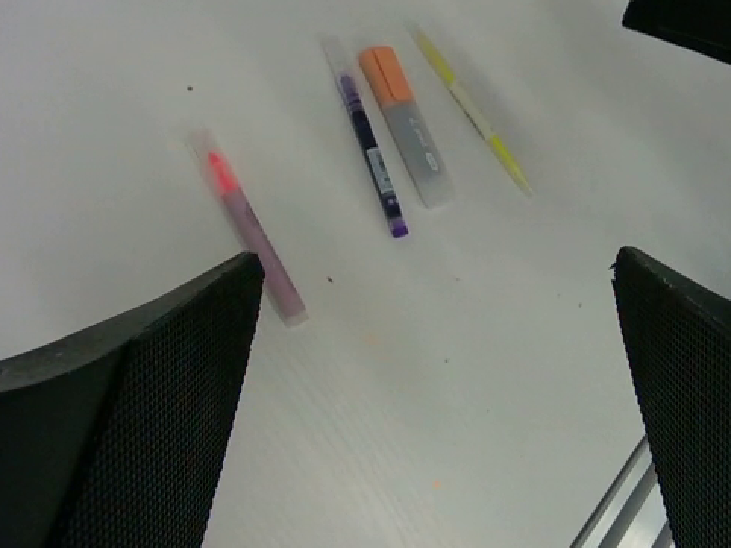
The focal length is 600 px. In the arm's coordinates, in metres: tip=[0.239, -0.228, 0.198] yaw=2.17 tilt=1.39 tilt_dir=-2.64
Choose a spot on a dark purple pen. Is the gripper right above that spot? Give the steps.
Dark purple pen: pixel (332, 49)
Going straight down, the gripper lands at: (270, 385)
Gap right in the image: about 0.014 m
Gap up in the image: about 0.218 m
Image right, in the arm's axes = (cos(yaw), sin(yaw)) = (cos(2.17), sin(2.17)) = (-0.564, 0.826)
Image up, in the arm's axes = (-sin(yaw), cos(yaw)) = (-0.826, -0.564)
Move = gap right * image right + gap up * image up = 0.014 * (-0.564, 0.826) + 0.218 * (-0.826, -0.564) = (-0.188, -0.111) m
New position = tip + move = (0.239, -0.228) + (-0.188, -0.111) = (0.051, -0.339) m
Distance to move = sqrt((-0.188)^2 + (-0.111)^2) = 0.218 m
Lined up (within 0.02 m)? 0.218 >= 0.02, so no
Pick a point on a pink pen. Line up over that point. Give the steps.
Pink pen: pixel (225, 182)
Going straight down, the gripper lands at: (270, 385)
Gap right in the image: about -0.038 m
Gap up in the image: about 0.105 m
Image right, in the arm's axes = (cos(yaw), sin(yaw)) = (cos(2.17), sin(2.17)) = (-0.564, 0.826)
Image up, in the arm's axes = (-sin(yaw), cos(yaw)) = (-0.826, -0.564)
Move = gap right * image right + gap up * image up = -0.038 * (-0.564, 0.826) + 0.105 * (-0.826, -0.564) = (-0.065, -0.091) m
New position = tip + move = (0.239, -0.228) + (-0.065, -0.091) = (0.174, -0.319) m
Distance to move = sqrt((-0.065)^2 + (-0.091)^2) = 0.112 m
Already lined up (within 0.02 m)? 0.112 >= 0.02, so no
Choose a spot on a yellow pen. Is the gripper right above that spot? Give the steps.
Yellow pen: pixel (429, 50)
Going straight down, the gripper lands at: (270, 385)
Gap right in the image: about 0.085 m
Gap up in the image: about 0.243 m
Image right, in the arm's axes = (cos(yaw), sin(yaw)) = (cos(2.17), sin(2.17)) = (-0.564, 0.826)
Image up, in the arm's axes = (-sin(yaw), cos(yaw)) = (-0.826, -0.564)
Move = gap right * image right + gap up * image up = 0.085 * (-0.564, 0.826) + 0.243 * (-0.826, -0.564) = (-0.249, -0.067) m
New position = tip + move = (0.239, -0.228) + (-0.249, -0.067) = (-0.010, -0.295) m
Distance to move = sqrt((-0.249)^2 + (-0.067)^2) = 0.258 m
Lined up (within 0.02 m)? 0.258 >= 0.02, so no
